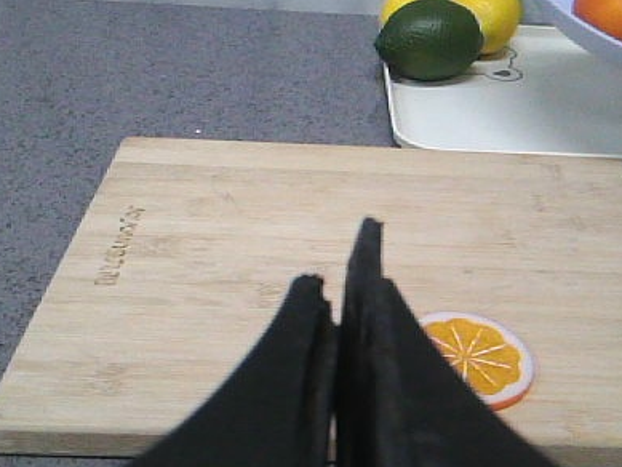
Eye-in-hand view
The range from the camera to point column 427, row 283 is 0.395 metres.
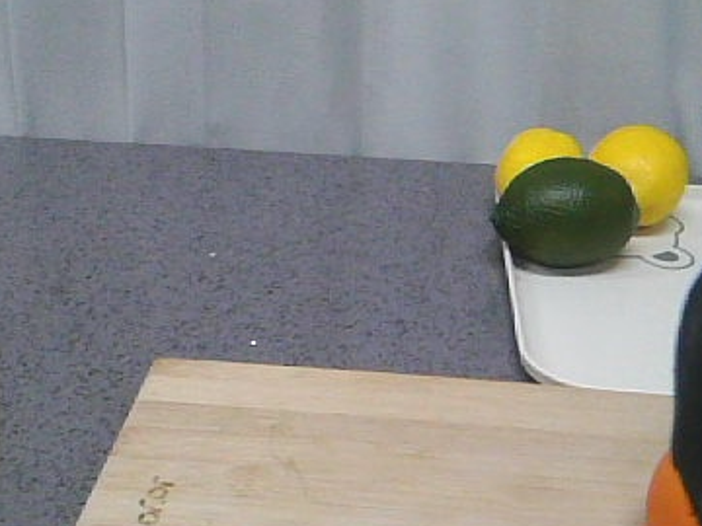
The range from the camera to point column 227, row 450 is 0.410 metres.
